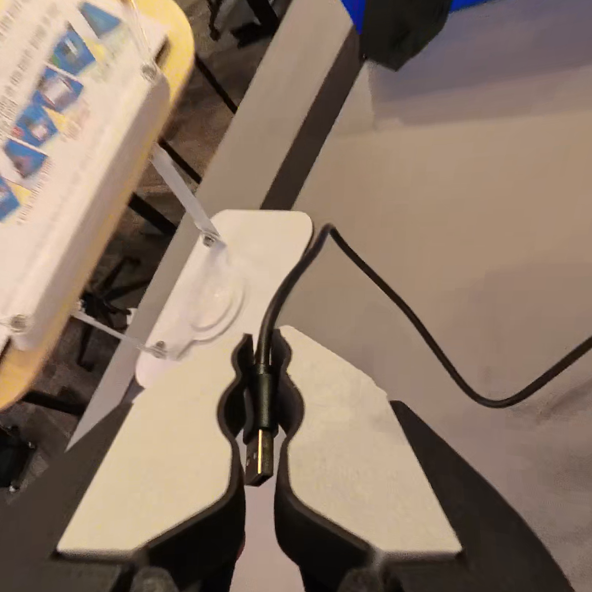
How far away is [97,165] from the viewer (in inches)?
10.62

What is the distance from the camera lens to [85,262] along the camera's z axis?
0.272 m

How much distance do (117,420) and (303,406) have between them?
1.64 inches

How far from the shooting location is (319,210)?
1.335 feet

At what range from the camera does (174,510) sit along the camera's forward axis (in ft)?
0.202

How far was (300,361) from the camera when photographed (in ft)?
0.351

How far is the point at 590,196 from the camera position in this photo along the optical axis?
0.912 ft

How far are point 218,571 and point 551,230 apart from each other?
32.9 centimetres

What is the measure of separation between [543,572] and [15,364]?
29.5 cm

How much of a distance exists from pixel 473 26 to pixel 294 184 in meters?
0.196

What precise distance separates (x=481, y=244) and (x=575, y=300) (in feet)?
0.232

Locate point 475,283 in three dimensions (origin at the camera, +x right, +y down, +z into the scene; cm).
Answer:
(11.9, -0.5, 28.8)

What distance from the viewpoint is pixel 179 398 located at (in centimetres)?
8.9

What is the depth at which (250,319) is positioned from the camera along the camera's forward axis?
1.253 ft

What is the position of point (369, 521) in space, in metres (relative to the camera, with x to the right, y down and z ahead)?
(0.012, 0.038, 0.063)

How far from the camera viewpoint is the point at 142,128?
0.293 meters

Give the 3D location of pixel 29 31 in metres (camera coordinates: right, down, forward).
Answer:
(-0.187, -0.180, 0.298)
